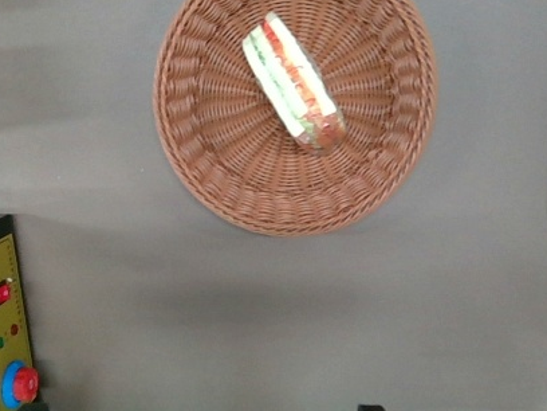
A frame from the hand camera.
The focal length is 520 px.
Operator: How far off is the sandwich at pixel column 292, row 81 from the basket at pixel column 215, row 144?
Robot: 13.9 cm
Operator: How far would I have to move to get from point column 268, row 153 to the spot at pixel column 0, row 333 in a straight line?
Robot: 38.0 cm
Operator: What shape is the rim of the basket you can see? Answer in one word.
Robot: Round
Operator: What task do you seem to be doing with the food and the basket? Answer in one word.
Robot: Pick-and-place
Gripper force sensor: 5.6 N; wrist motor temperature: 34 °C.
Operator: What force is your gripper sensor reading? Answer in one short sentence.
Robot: My gripper force sensor reads 5.6 N.
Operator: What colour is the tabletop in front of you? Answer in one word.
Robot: Grey
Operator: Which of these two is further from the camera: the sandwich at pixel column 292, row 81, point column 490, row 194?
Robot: point column 490, row 194
